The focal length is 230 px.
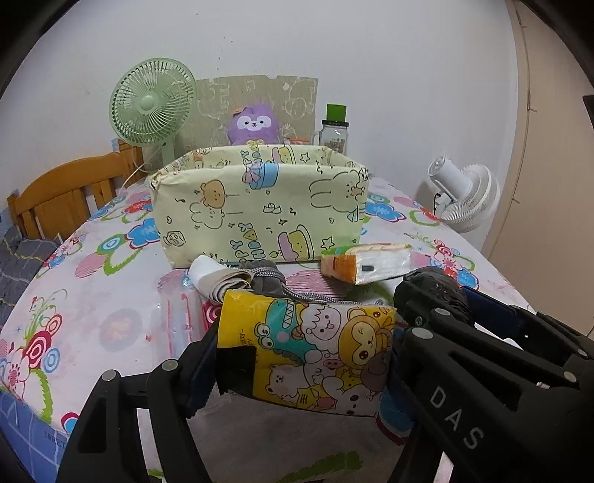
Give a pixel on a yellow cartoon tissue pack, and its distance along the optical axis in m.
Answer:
(308, 349), 0.082 m

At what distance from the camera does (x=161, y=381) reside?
0.192 ft

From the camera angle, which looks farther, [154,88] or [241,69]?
[241,69]

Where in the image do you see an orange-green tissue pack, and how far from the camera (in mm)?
(366, 262), 154 mm

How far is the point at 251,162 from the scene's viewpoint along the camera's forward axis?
0.29 meters

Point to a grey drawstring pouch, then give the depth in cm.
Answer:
(267, 282), 14.5 cm

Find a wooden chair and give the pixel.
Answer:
(63, 197)

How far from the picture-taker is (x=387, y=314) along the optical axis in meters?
0.09

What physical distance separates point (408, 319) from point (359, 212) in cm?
12.9

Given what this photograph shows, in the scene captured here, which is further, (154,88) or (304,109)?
(304,109)

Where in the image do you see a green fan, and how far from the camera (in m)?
[152, 108], 0.325 m

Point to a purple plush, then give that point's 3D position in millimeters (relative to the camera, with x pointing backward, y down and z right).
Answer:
[253,125], at (-509, -348, -120)

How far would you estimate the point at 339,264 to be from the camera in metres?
0.18

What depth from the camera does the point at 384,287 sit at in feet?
0.68

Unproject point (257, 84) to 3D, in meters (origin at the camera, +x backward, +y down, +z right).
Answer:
(-0.517, -0.512, -0.124)

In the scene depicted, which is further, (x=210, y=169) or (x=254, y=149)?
(x=254, y=149)

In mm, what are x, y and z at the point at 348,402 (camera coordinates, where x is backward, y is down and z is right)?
(-79, 58, 20)

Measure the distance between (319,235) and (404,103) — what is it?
0.74m

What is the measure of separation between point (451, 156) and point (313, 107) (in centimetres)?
61.7

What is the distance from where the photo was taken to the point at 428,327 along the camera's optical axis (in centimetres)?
7.5

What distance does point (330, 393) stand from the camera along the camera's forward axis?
80mm

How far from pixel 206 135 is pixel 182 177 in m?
0.56

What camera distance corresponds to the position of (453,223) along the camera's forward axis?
648 mm
